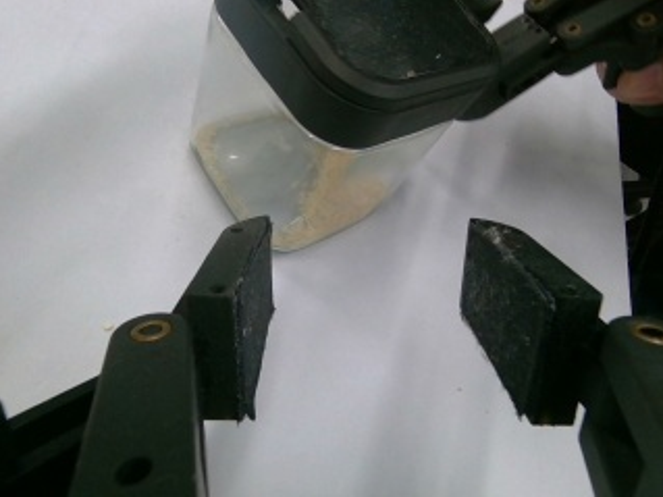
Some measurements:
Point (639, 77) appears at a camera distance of 18.4 centimetres.
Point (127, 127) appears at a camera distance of 18.2 centimetres.
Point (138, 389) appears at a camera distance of 5.8 centimetres.
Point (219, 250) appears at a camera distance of 9.1 centimetres.
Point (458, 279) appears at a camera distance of 21.2 centimetres.
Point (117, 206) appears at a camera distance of 16.5 centimetres.
